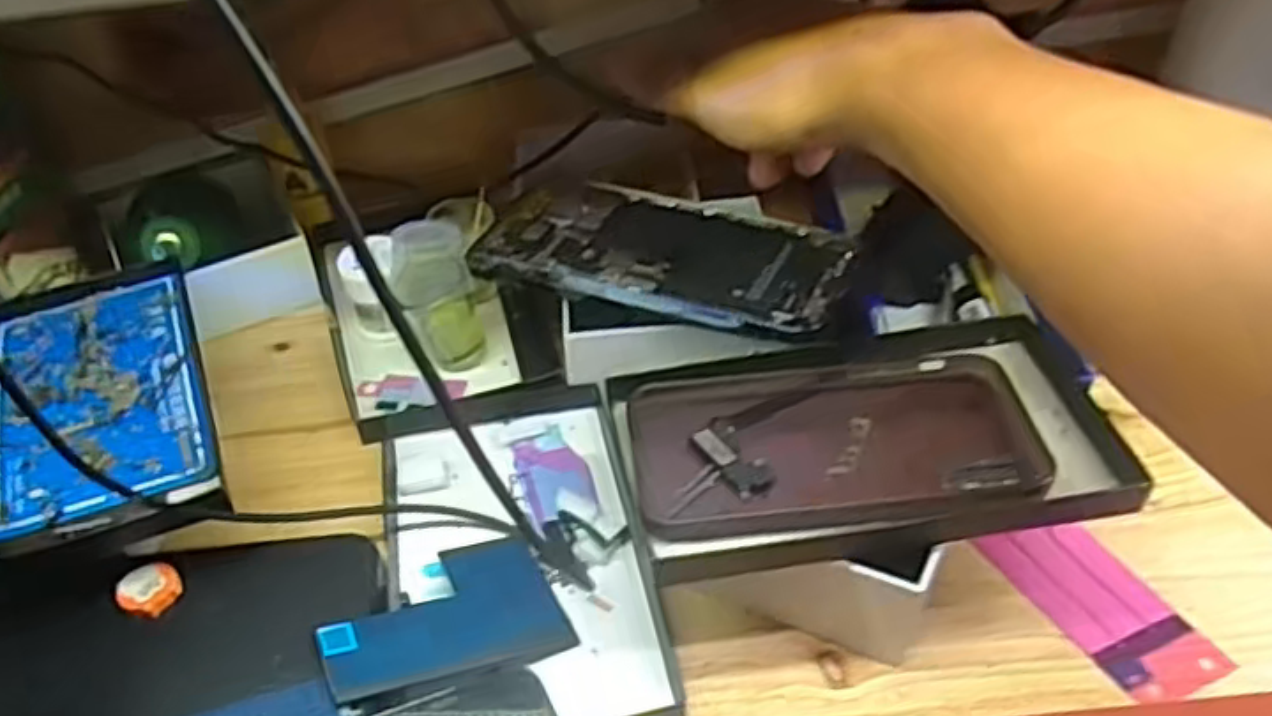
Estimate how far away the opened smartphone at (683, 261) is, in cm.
45.5
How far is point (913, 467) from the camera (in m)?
0.368
